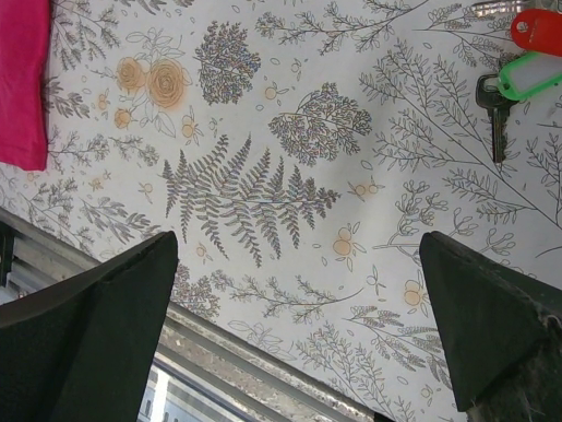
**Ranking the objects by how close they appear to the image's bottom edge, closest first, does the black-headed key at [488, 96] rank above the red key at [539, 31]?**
yes

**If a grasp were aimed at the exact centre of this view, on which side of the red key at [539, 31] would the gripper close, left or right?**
left

